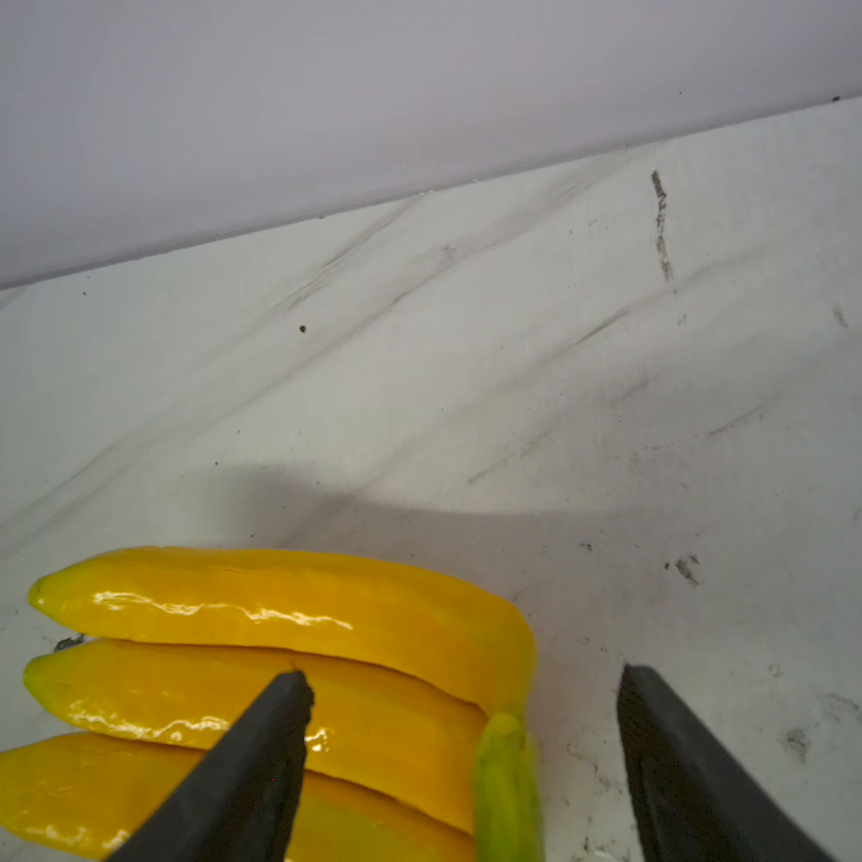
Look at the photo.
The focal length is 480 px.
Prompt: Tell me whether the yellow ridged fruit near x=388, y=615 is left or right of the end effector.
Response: left

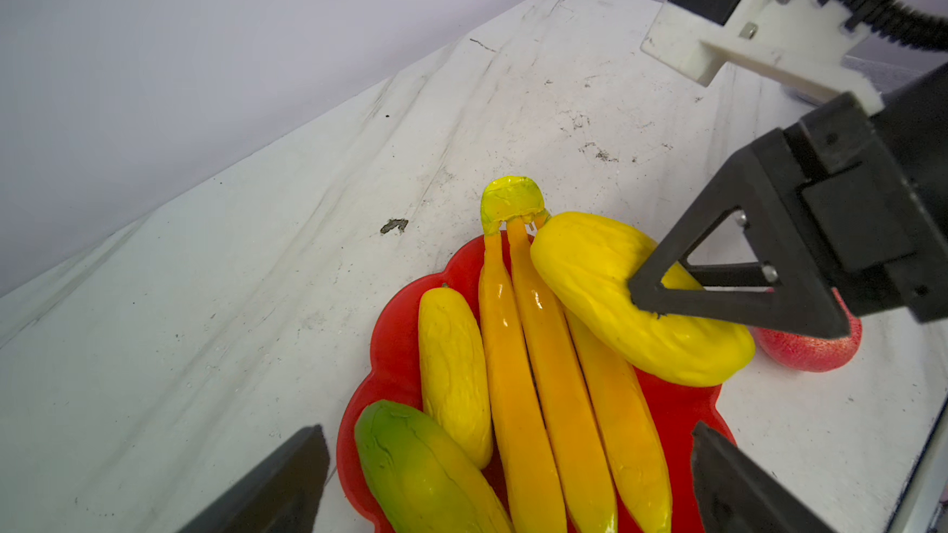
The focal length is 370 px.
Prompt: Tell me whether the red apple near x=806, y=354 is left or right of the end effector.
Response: right

